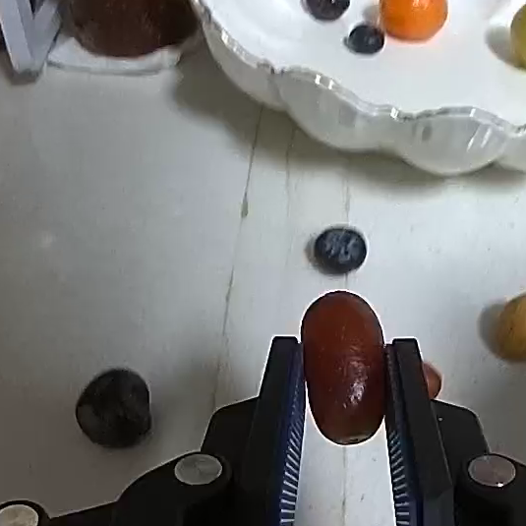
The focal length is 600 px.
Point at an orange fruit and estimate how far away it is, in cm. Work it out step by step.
Pixel: (412, 6)
Opposite edges: (379, 9), (446, 9)
Span in the image = 446 - 379 = 67 px
True span: about 4.3 cm
Depth = focal length * true span / span in the image = 600 * 4.3 / 67 = 38.5 cm
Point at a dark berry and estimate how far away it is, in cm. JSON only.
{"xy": [112, 405], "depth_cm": 18.5}
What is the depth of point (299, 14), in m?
0.387
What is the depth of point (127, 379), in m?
0.193
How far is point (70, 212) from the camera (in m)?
0.271
